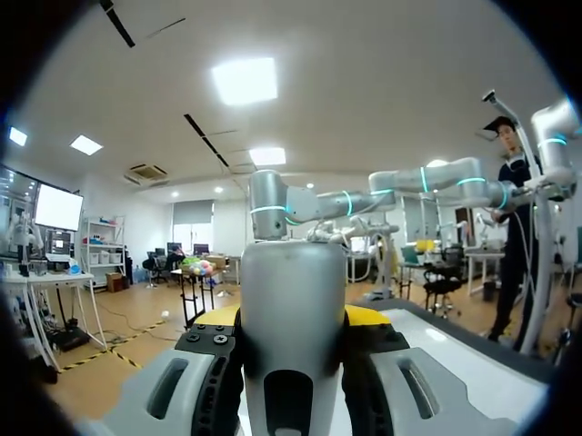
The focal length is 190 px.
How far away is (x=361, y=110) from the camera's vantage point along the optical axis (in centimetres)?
203.9

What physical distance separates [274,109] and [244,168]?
1.936 metres

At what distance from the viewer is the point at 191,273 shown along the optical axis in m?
1.854

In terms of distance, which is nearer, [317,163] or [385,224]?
[385,224]

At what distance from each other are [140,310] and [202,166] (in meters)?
2.901

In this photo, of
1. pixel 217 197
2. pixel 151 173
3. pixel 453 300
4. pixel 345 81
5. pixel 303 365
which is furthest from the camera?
pixel 217 197

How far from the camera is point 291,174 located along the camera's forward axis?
4040 millimetres

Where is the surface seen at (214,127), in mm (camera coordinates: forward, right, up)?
(2244, -1123, 1344)

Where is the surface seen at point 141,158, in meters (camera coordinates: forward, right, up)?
(2.494, -2.787, 1.202)

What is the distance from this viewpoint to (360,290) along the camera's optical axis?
366.8 centimetres

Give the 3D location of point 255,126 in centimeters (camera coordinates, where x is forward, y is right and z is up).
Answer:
(237.7, -56.0, 135.9)

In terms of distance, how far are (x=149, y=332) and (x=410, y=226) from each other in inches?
245.64

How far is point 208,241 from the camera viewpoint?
4.808 metres

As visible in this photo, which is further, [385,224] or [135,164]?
[135,164]

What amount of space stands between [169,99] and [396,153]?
3.736 m

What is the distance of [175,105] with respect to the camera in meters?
1.597

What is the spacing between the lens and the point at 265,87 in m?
1.581

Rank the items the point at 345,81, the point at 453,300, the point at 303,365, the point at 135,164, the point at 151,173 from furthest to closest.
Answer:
1. the point at 151,173
2. the point at 135,164
3. the point at 453,300
4. the point at 345,81
5. the point at 303,365

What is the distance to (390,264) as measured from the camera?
83.24 inches

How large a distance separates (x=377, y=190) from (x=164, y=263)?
17.255 ft

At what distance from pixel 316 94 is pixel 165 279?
18.491 feet

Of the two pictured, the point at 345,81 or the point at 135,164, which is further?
the point at 135,164

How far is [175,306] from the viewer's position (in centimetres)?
256.2
